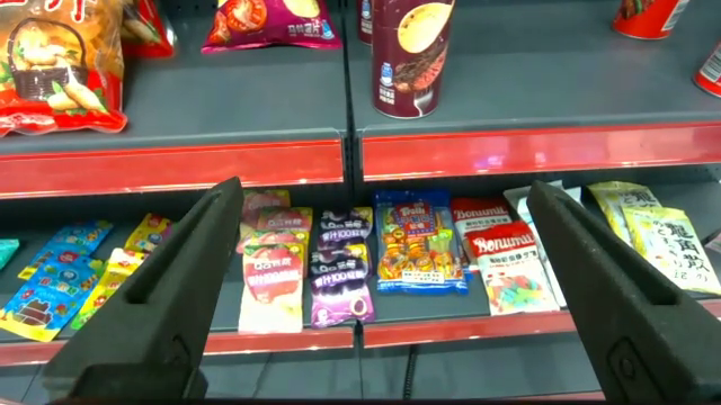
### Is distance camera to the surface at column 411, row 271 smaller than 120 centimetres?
Yes

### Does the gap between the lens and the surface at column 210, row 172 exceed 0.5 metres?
No

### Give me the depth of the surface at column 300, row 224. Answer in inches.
The surface at column 300, row 224 sits about 28.9 inches away.

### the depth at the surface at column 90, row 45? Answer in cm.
35.1 centimetres, roughly.

